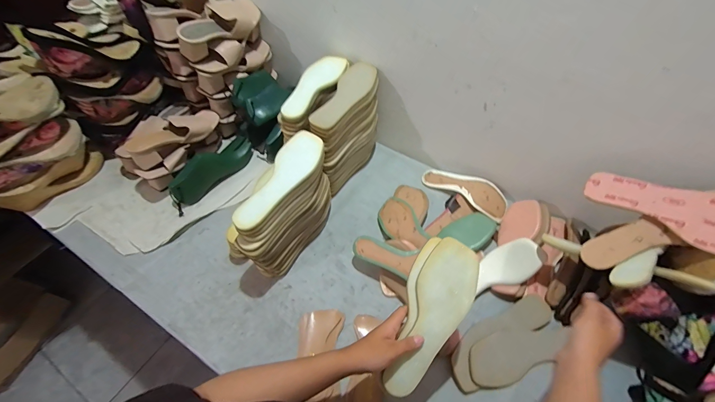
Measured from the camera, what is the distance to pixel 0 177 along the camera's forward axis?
63.6 centimetres

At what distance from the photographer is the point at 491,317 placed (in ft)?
2.053

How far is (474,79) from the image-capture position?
63.8cm

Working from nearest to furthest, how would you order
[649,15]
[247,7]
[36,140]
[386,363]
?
[386,363] → [649,15] → [36,140] → [247,7]

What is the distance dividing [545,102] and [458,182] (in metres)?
0.266

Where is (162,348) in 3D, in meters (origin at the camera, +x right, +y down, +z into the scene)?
(-0.802, 0.610, 1.285)

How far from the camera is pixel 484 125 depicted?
70.7cm

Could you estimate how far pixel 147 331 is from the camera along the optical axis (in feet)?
4.260

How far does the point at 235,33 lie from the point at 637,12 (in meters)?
0.809

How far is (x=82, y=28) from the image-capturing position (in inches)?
34.50

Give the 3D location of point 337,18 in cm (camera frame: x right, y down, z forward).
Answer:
(-4.8, -43.8, 74.7)

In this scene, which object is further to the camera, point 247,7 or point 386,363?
point 247,7

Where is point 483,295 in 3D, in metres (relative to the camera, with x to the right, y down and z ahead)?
(0.276, 0.208, 0.685)

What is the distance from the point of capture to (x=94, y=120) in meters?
0.792

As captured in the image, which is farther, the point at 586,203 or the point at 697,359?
the point at 586,203

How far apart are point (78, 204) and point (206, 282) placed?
40.2 centimetres

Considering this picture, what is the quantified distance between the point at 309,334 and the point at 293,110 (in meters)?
0.468

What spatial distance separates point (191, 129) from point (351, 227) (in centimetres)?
46.4

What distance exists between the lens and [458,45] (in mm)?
604

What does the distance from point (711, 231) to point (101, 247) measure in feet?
3.818

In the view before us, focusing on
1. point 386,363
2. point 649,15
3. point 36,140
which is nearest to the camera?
point 386,363

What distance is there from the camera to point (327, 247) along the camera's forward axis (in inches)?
29.19
